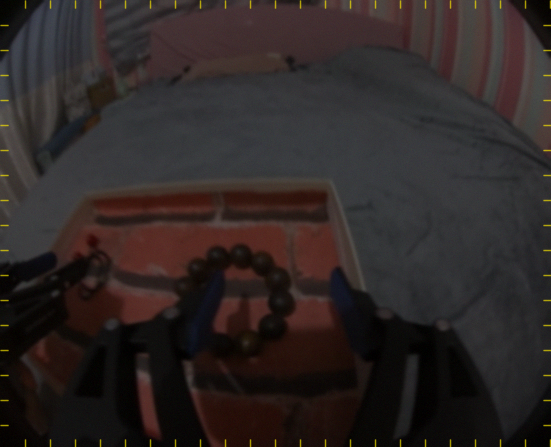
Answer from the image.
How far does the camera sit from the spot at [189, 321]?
6.9 cm
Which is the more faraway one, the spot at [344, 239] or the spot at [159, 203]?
the spot at [159, 203]
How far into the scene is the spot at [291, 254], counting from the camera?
18.8 cm
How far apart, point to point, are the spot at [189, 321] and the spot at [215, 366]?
8.3 cm
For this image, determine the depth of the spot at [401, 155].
32.6 cm
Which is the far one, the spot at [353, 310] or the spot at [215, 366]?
the spot at [215, 366]
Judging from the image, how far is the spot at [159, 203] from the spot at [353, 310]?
23.3 cm
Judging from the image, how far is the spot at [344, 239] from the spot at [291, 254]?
4.9 cm
